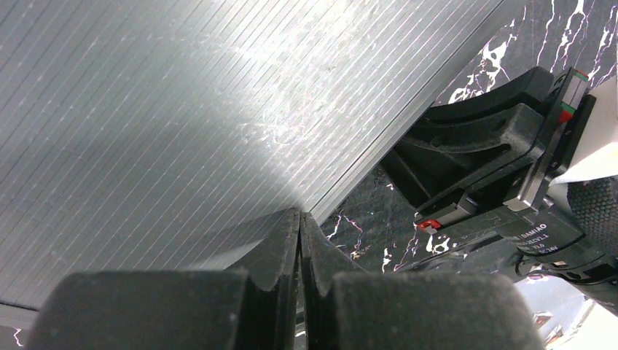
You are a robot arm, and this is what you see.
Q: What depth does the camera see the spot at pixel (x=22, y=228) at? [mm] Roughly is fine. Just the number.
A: 104
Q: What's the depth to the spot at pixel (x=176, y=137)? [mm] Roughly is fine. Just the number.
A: 110
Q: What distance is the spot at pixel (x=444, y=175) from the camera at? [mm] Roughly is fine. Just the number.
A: 182
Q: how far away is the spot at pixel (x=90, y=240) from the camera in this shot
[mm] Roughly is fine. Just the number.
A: 115
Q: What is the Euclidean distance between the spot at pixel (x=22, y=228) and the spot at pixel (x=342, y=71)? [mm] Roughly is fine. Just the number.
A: 126
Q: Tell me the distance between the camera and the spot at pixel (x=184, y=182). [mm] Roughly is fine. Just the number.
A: 119
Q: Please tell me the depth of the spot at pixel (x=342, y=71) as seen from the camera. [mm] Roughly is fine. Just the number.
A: 123
